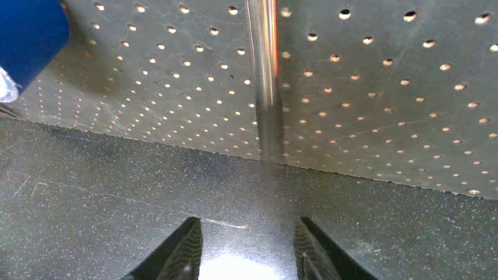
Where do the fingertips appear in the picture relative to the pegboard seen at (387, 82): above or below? below
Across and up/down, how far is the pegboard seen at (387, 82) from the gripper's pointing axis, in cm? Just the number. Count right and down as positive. [7.5, -3.7]
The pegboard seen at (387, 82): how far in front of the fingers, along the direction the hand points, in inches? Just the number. 2.6
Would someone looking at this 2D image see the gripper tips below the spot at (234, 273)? no
